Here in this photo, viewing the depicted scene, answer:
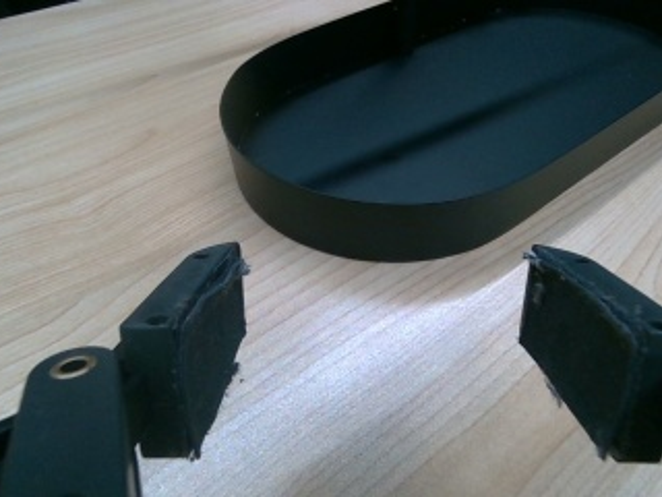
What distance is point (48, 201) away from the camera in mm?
209

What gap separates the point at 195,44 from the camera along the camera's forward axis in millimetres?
314

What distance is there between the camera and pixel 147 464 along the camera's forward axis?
0.405ft

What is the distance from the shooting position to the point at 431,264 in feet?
0.57

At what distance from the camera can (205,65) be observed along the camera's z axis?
0.961ft

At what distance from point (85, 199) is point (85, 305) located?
0.06 m

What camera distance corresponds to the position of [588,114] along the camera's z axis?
0.23 metres

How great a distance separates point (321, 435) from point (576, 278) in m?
0.09

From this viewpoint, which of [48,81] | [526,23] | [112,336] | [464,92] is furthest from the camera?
[526,23]

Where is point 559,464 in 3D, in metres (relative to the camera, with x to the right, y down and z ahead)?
(0.063, 0.060, 0.122)

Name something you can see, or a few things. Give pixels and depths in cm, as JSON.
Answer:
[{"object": "black oval tray", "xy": [389, 222], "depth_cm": 15.9}]

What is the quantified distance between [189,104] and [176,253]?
117 mm

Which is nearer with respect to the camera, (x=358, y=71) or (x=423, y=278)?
(x=423, y=278)

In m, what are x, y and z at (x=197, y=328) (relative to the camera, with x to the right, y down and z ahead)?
(-0.023, 0.014, 0.077)

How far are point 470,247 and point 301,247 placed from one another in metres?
0.07

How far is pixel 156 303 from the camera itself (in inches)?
3.02

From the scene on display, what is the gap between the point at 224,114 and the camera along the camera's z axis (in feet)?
0.65
